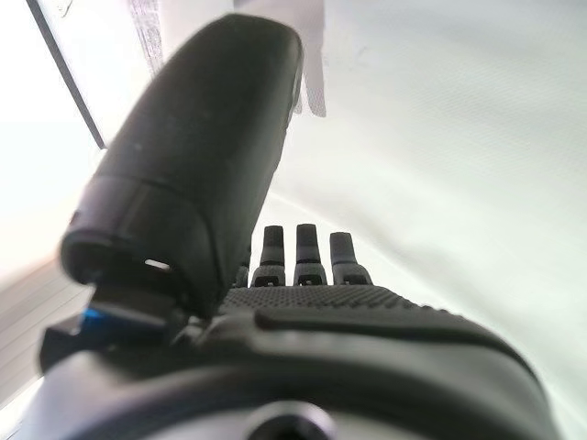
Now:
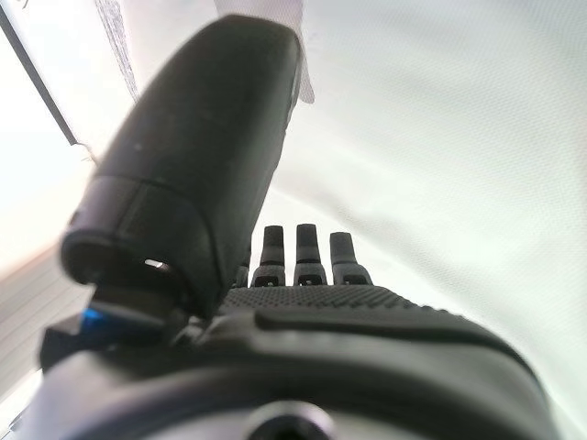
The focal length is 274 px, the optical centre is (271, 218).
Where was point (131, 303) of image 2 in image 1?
on the gripper
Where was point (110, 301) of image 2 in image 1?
on the gripper
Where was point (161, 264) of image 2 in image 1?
on the gripper
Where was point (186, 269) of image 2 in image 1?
on the gripper
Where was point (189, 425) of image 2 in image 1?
on the gripper
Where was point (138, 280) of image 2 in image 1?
on the gripper
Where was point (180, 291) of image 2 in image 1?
on the gripper
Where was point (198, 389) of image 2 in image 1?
on the gripper
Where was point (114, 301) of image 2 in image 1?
on the gripper
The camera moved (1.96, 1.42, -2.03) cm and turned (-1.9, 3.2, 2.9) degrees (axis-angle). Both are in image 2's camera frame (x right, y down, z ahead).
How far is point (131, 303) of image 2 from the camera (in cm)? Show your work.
In image 1: it moves with the camera, so can't triangulate
Depth by eye ≈ 5.2 cm
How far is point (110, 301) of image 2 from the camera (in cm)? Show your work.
In image 1: it moves with the camera, so can't triangulate
Depth by eye ≈ 5.2 cm
